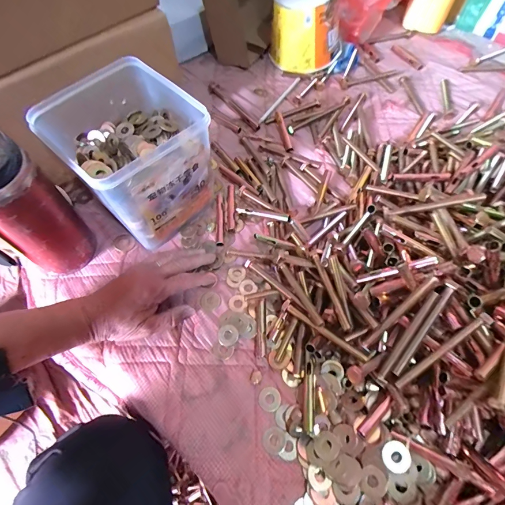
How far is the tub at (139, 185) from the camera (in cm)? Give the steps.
Opposite edges: (78, 80), (203, 208)
Real size ≈ 23.3 cm
Size in pixels = √((203 - 78)² + (208 - 80)²) = 179 px
Focal length ≈ 320 px
Distance = focal length · real size / size in pixels = 320 · 23.3 / 179 = 41.7 cm
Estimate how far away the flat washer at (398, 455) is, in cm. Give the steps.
Opposite edges: (397, 440), (397, 474)
Real size ≈ 3.2 cm
Size in pixels = 474 - 440 = 34 px
Distance = focal length · real size / size in pixels = 320 · 3.2 / 34 = 30.1 cm
